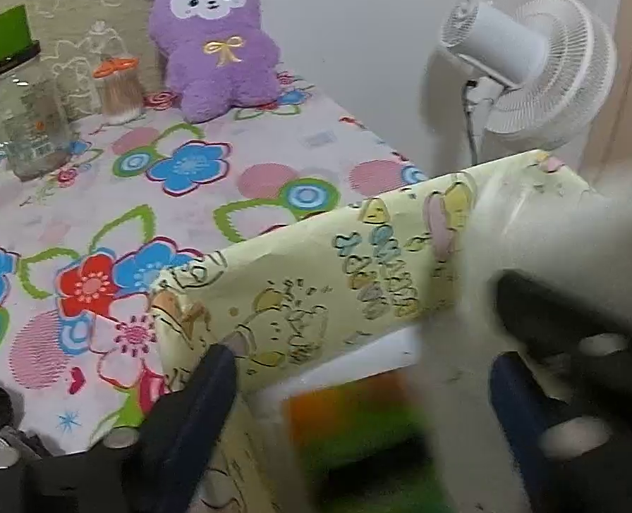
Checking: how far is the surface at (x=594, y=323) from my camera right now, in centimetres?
8 centimetres.
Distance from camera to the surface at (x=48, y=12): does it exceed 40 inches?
No.
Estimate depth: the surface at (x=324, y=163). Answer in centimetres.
38 centimetres.
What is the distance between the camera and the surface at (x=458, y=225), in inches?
8 inches.
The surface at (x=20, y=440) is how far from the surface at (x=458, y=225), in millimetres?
245 millimetres.
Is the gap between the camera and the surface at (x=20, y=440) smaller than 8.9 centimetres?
No.
